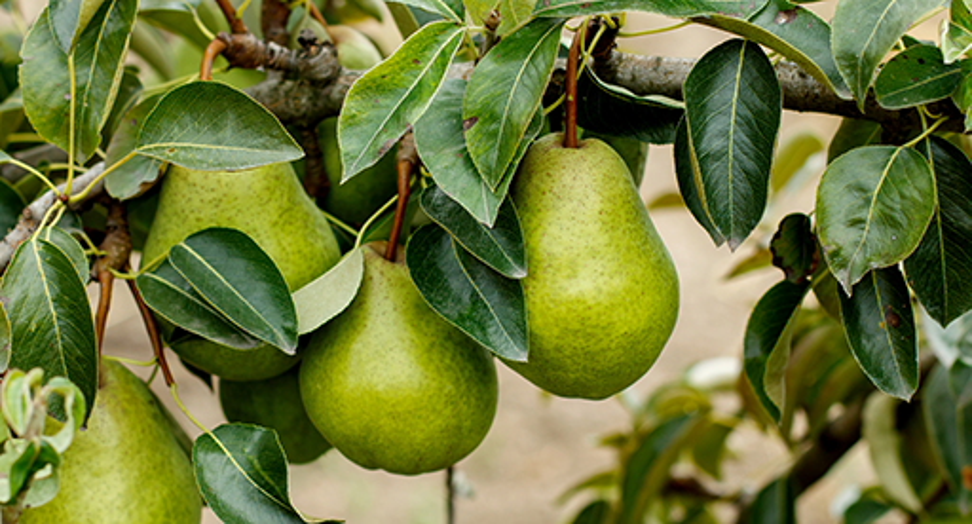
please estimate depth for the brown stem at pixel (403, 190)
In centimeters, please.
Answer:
51.5 cm.
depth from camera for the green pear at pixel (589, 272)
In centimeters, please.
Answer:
47.7 cm.
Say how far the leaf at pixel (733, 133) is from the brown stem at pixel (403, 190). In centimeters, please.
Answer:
13.9 cm.
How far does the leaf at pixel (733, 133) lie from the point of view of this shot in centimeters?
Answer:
46.1 cm.
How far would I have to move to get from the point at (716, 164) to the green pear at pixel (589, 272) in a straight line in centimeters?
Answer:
6.3 cm.
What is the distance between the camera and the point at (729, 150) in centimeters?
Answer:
45.9 cm.
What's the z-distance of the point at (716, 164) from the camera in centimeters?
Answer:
46.0 cm.
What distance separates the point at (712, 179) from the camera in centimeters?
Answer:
46.0 cm.
